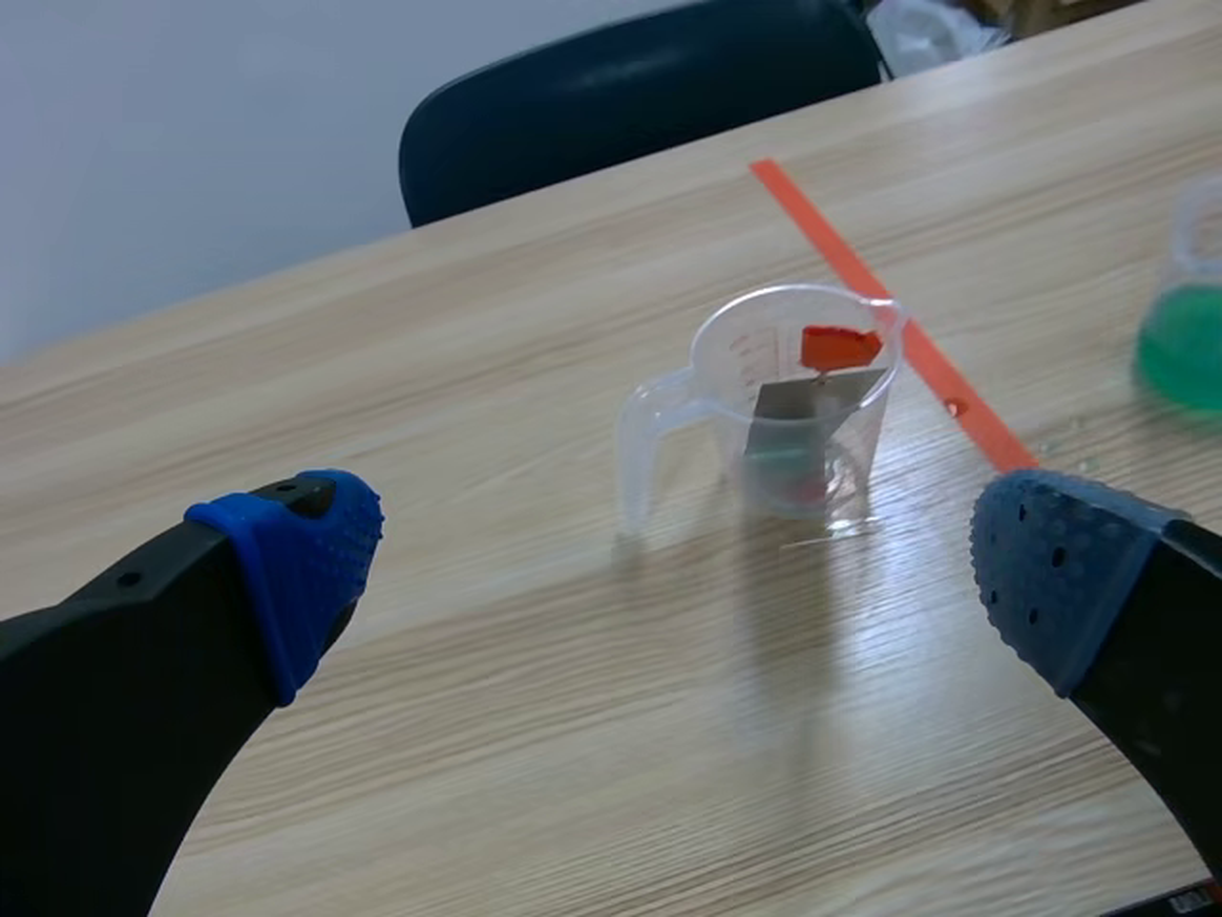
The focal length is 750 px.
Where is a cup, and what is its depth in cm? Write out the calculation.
Location: (795, 428)
Edges: (622, 414), (885, 396)
Size in the image = √((885 - 622)² + (414 - 396)²) = 264 px
True size ≈ 11.5 cm
Distance from the camera = focal length · true size / size in the image = 750 · 11.5 / 264 = 32.7 cm
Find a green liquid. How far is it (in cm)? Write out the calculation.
Location: (1180, 333)
Edges: (1179, 289), (1179, 402)
Size in the image = 402 - 289 = 113 px
True size ≈ 5.6 cm
Distance from the camera = focal length · true size / size in the image = 750 · 5.6 / 113 = 37.2 cm
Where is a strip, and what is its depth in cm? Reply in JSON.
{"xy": [969, 409], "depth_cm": 40.2}
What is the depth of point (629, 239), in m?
0.56
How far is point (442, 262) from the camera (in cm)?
59.2
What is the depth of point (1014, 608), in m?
0.10
